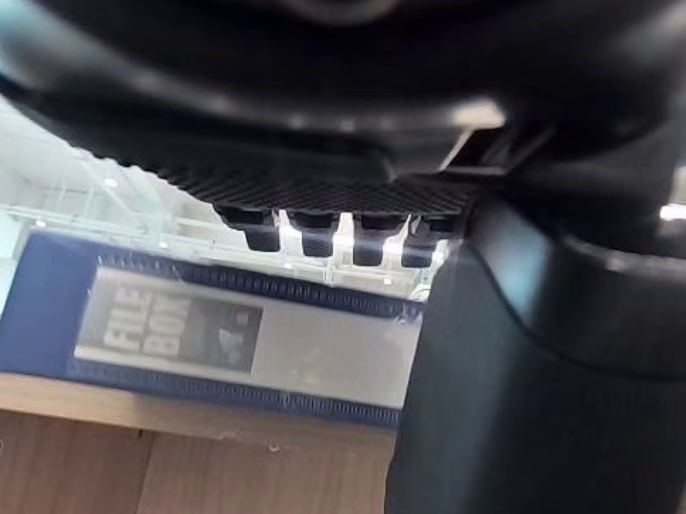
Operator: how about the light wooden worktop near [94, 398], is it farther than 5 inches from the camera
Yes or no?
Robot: yes
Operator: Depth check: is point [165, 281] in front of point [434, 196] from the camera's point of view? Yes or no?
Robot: no
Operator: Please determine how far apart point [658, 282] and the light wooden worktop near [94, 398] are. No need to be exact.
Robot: 7 inches
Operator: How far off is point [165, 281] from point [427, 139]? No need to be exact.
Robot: 5 inches
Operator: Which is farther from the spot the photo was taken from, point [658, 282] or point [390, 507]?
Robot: point [390, 507]
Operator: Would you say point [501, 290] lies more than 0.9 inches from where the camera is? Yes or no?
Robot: yes
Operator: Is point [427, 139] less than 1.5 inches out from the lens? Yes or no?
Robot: no
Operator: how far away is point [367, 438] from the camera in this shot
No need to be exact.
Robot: 6 inches
